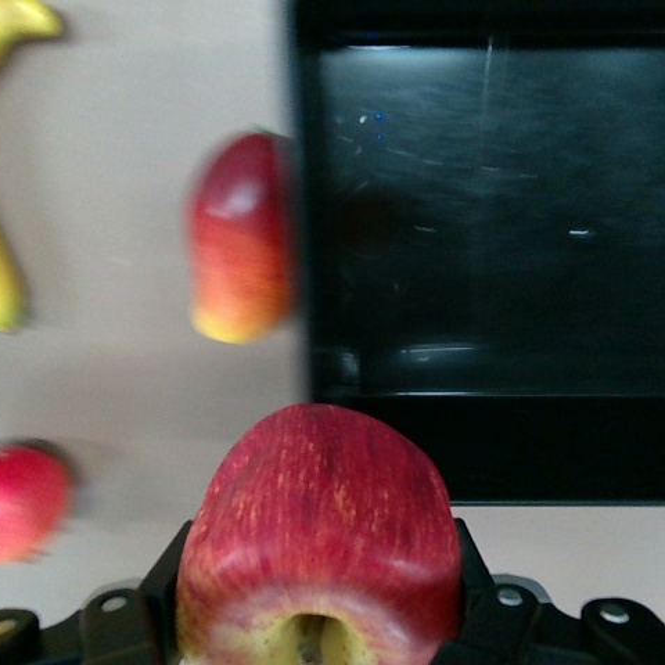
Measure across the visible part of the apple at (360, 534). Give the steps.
Real size ≈ 6.7 cm
Opposite edges: (189, 534), (456, 534)
Size in pixels = 456 - 189 = 267 px
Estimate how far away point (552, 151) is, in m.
0.305
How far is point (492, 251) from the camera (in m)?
0.328
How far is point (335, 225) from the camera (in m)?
0.324
